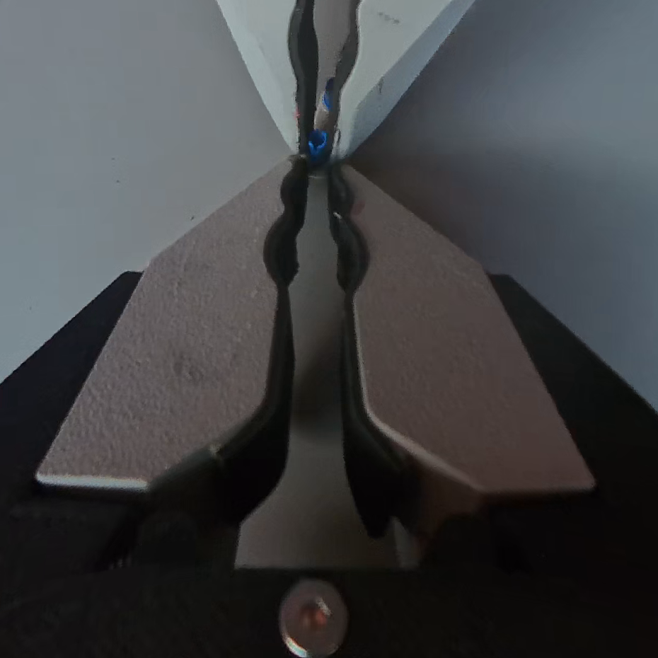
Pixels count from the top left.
Query: What's the camera's distance to the surface at (124, 574) in inches? Return JSON.
Result: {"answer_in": 2.3}
Query: How far do you reckon the surface at (625, 513) is from the surface at (124, 574) in inches? Return JSON.
Result: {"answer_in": 2.0}
Query: distance from camera to the surface at (274, 348) in inches? Return JSON.
Result: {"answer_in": 3.3}
Query: What is the direct line distance between the surface at (436, 410) and the surface at (274, 348) in inches? Return JSON.
Result: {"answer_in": 0.9}
